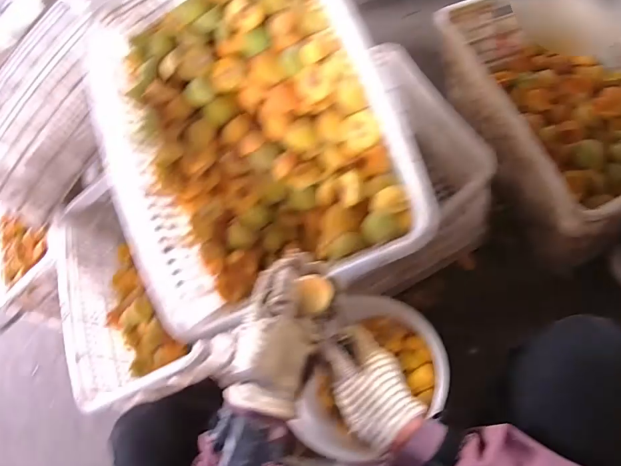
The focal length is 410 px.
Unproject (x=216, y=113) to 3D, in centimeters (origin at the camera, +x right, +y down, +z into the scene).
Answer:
(-14.3, -17.8, 58.7)

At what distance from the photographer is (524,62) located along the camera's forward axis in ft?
2.606

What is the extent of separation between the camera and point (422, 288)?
77.8 cm

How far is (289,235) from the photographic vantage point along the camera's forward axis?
64.8 cm

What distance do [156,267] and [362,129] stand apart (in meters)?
0.324

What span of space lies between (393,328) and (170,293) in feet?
1.165

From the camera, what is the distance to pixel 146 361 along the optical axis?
85.8 centimetres

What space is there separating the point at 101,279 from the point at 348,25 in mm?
804

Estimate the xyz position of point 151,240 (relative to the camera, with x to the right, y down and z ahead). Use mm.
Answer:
(-213, 8, 519)

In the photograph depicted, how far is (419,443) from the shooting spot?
32.1cm

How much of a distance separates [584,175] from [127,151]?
71.8 cm

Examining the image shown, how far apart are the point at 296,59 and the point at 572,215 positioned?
0.454 m

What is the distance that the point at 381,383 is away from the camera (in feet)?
1.151

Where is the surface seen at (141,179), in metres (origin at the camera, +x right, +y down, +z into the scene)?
(-0.242, -0.077, 0.546)

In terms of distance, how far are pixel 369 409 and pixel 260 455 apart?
107 mm

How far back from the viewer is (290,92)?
55.0 cm

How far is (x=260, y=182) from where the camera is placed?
0.611m

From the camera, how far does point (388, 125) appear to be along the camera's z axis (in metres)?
0.476
